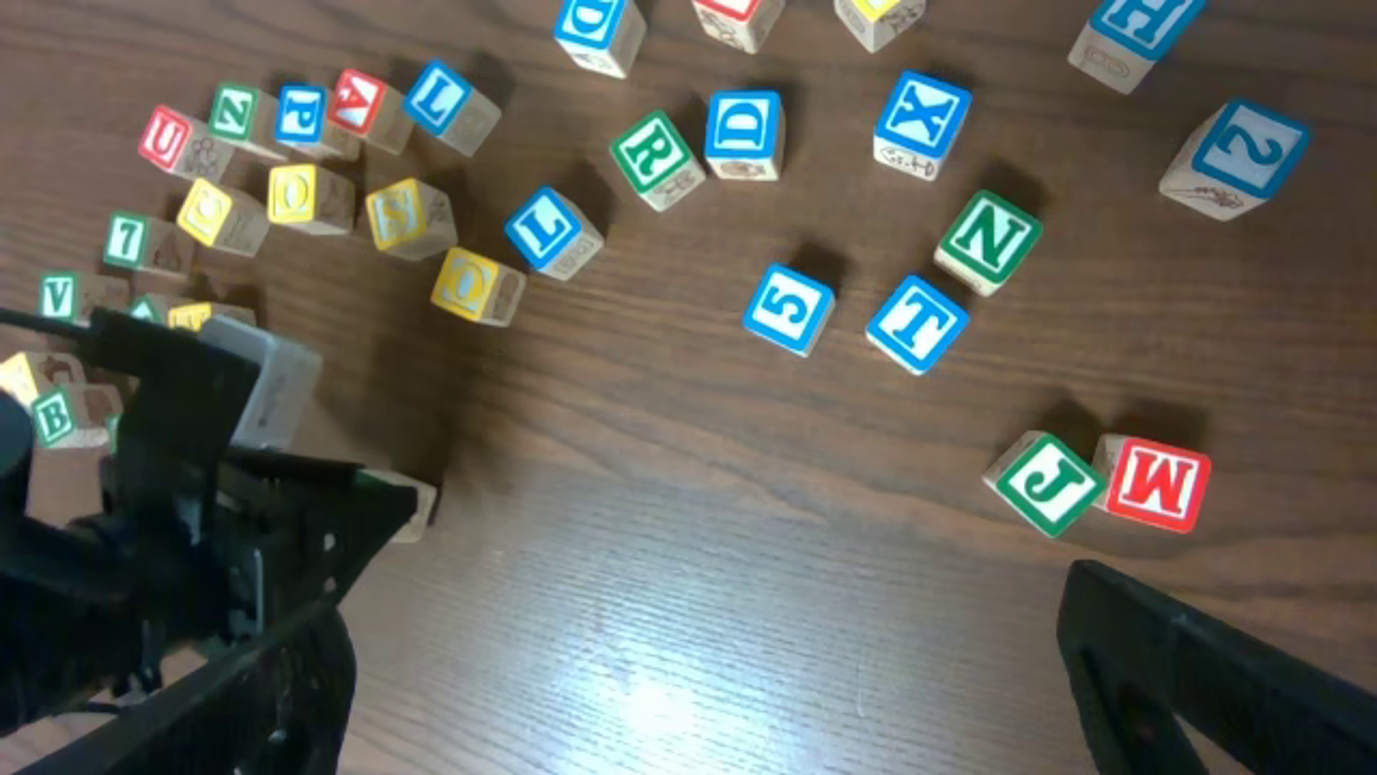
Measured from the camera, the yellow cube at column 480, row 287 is 0.337 meters away.
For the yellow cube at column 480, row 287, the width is 0.039 meters.
